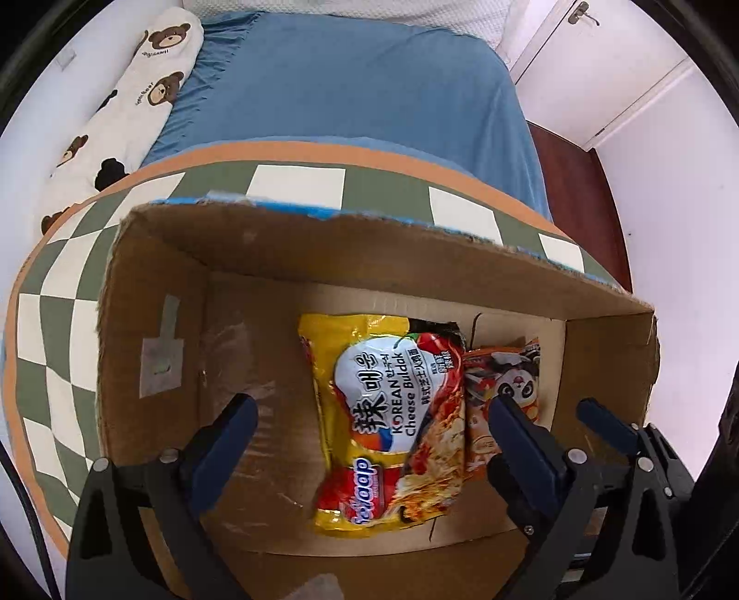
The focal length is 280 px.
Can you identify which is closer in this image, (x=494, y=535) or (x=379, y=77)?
(x=494, y=535)

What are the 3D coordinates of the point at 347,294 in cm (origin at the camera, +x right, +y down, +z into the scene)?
(-1.7, -1.2, 20.5)

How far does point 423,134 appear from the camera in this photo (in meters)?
0.672

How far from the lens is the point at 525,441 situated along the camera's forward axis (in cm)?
7.8

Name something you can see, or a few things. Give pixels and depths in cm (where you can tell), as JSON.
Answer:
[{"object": "blue bed", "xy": [360, 83], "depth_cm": 67.3}, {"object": "checked cloth", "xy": [55, 323]}, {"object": "open box", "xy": [152, 286], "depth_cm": 10.7}]

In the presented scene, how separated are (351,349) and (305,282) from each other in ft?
0.192

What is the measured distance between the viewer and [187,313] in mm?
150

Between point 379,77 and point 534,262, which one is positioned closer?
point 534,262

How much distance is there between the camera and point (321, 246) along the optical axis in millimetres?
132

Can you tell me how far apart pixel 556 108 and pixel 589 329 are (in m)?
1.978

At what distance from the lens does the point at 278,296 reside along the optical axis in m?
0.196

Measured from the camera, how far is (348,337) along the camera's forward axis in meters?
0.188

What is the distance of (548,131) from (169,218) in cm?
222.9

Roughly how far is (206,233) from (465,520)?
31.4 cm

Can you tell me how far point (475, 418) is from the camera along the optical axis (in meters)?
0.192

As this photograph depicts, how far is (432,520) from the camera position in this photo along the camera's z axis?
0.689ft

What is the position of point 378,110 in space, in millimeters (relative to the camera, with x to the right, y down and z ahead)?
(20, -571, 664)

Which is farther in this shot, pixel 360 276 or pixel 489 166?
pixel 489 166
